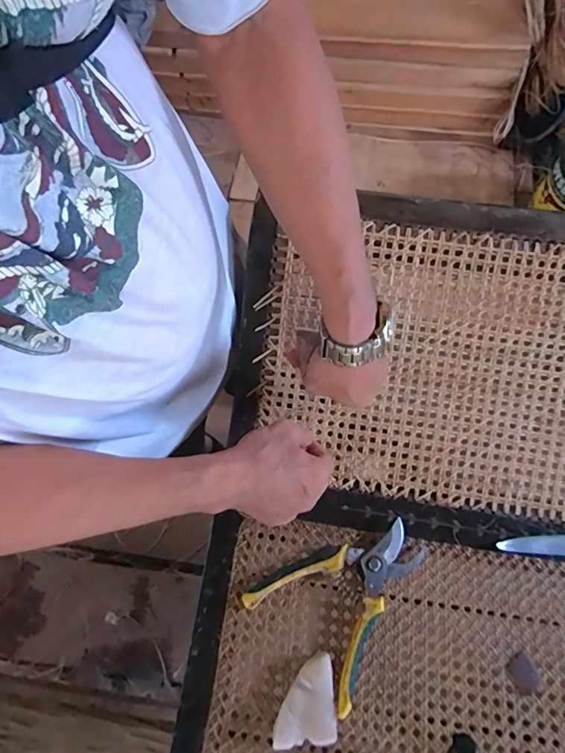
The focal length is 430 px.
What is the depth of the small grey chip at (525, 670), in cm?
42.8
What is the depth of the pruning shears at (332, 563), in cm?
44.5
